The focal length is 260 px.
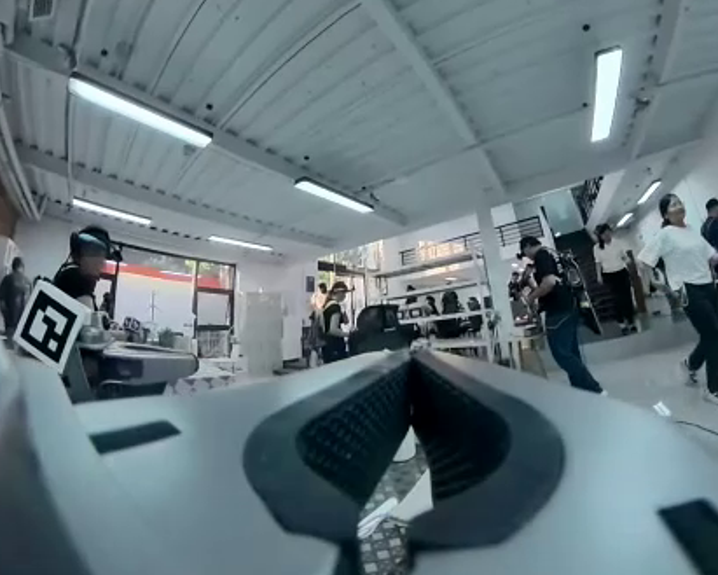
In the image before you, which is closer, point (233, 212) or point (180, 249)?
point (233, 212)

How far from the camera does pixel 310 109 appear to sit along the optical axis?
6.652ft

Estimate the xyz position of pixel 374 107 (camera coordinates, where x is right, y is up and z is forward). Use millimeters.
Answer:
(82, 1589, 2000)

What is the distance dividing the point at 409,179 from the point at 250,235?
3207mm

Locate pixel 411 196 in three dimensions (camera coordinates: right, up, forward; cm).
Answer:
(78.4, 138.8, 382.2)

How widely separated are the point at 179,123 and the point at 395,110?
6.010 ft

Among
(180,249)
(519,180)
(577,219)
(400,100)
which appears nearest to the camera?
(400,100)

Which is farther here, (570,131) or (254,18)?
(570,131)

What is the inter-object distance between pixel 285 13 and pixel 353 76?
713 mm

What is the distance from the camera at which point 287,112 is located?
2067 mm

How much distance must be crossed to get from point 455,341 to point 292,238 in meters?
3.431

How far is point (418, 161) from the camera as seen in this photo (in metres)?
2.862

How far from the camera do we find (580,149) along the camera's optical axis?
2335 mm

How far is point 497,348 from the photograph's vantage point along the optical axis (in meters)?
3.518

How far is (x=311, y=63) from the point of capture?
5.044ft

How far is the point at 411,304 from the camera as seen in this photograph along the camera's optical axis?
165.68 inches

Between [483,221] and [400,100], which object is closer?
[400,100]

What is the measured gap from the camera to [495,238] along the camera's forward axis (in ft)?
11.766

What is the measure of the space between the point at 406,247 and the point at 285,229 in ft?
7.871

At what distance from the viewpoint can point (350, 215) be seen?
444.4cm

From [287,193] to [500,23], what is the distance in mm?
3246

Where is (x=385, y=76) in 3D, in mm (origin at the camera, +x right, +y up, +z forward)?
(138, 1643, 1642)

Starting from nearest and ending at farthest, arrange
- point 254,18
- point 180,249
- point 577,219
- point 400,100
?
point 254,18 → point 400,100 → point 577,219 → point 180,249
